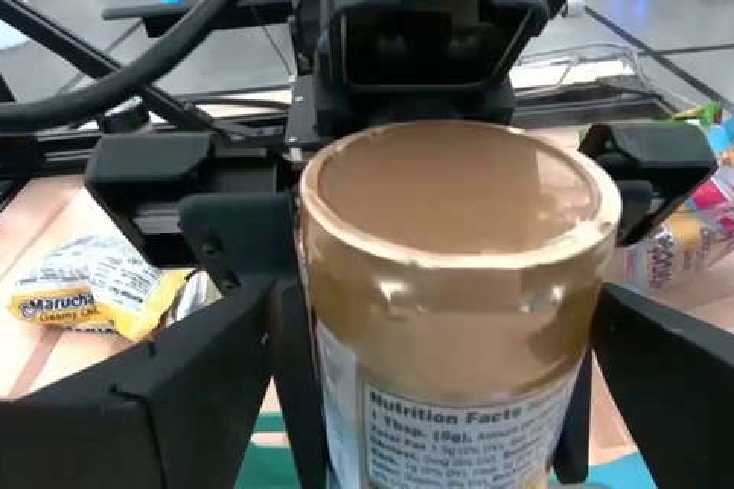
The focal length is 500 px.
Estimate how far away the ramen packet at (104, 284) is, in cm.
38.2
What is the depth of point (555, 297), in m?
0.077
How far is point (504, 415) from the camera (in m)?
0.089
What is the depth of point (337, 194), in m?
0.098
